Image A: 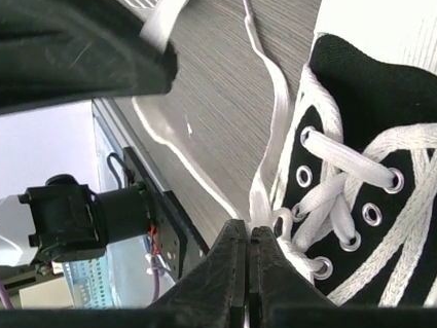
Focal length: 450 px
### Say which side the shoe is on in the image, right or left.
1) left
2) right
2

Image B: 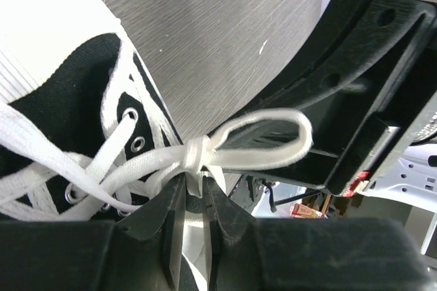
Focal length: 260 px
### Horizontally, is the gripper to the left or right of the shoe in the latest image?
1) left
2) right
2

